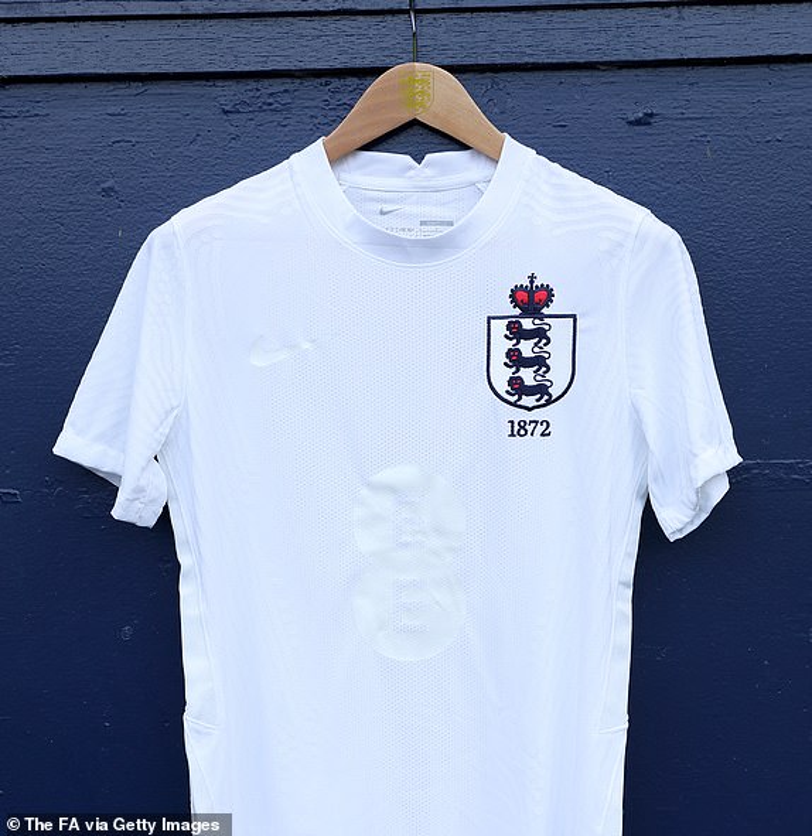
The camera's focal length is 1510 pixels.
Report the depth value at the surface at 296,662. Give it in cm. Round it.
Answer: 144 cm
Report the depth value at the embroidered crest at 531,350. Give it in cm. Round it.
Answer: 143 cm
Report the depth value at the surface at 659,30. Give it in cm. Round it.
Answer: 158 cm
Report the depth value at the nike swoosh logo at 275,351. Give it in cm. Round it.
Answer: 143 cm
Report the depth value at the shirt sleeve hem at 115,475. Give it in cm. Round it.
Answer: 149 cm
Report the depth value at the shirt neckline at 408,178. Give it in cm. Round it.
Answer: 151 cm
